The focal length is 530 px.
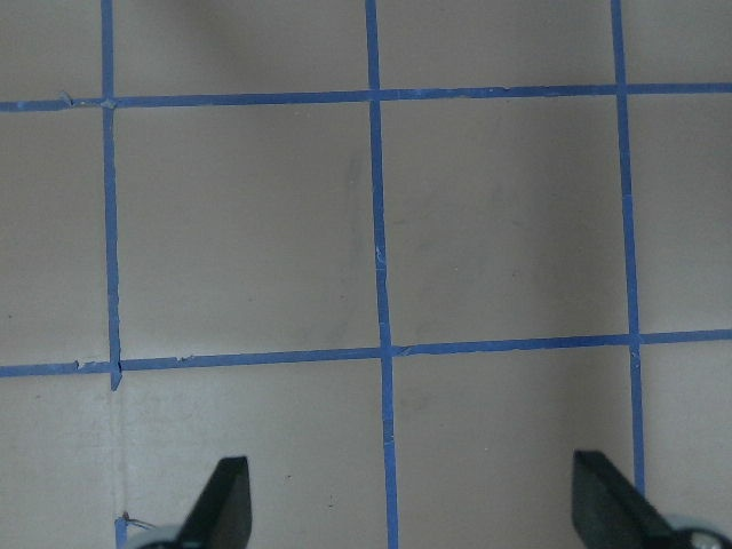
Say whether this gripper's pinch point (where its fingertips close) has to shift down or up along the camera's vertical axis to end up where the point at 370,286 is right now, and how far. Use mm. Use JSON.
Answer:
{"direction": "up", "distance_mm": 47}

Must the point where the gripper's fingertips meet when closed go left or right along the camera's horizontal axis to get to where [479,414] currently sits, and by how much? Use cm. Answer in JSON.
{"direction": "right", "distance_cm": 9.3}

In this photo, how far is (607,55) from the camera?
1.672 ft

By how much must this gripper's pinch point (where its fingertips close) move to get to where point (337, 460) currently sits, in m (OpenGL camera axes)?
(-0.040, -0.115, -0.334)

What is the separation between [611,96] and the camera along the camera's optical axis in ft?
1.671

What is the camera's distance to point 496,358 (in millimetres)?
502

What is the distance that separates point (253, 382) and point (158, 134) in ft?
0.800

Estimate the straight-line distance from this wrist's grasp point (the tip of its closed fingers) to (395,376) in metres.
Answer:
0.339

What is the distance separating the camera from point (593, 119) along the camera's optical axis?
0.508 m

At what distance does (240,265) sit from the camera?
0.490 m

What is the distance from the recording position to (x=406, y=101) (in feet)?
1.639

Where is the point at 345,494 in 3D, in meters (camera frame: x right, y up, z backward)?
(-0.021, -0.204, -0.494)

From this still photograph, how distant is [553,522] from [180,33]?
0.575 meters

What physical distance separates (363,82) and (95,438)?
1.341 feet

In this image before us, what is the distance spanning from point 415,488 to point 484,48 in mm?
420

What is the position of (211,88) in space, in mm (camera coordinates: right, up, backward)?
(-145, 171, -490)

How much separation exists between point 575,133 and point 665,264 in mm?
153

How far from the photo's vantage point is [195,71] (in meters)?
0.489

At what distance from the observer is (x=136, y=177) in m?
0.486

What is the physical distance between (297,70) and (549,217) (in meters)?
0.274

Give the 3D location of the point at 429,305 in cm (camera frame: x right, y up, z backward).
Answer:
(5.7, -2.9, -49.9)

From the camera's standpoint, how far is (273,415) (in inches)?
19.33
